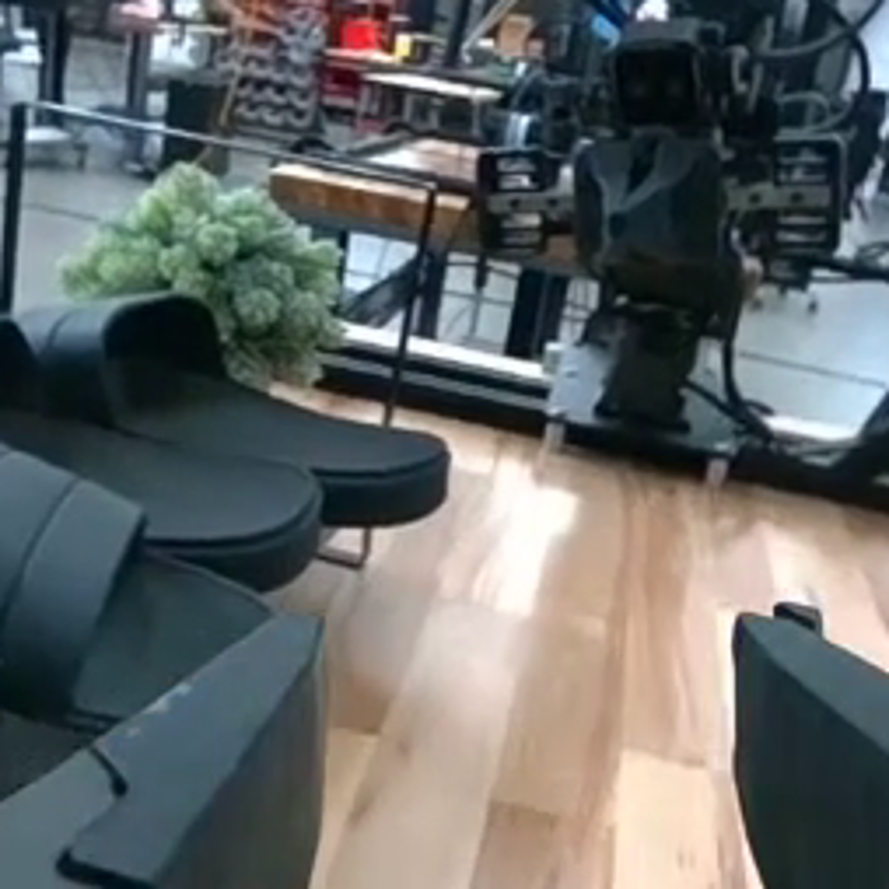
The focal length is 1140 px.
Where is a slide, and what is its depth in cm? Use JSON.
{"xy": [131, 358], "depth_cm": 50.2}
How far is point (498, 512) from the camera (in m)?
0.646
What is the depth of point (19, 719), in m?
0.280
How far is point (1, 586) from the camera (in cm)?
29.2
